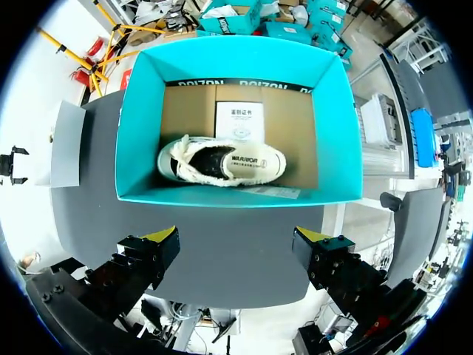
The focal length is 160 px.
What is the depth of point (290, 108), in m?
0.340
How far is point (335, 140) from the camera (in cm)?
27.0
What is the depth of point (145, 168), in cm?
28.2
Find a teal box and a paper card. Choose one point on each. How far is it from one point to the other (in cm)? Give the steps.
Teal box: pixel (163, 64), depth ≈ 24.8 cm
Paper card: pixel (240, 120), depth ≈ 34.4 cm
Gap across the image ≈ 20.3 cm
Depth gap = 34.4 − 24.8 = 9.6 cm
Total distance = √(gap across the image² + depth gap²) = √(20.3² + 9.6²) = 22.5 cm
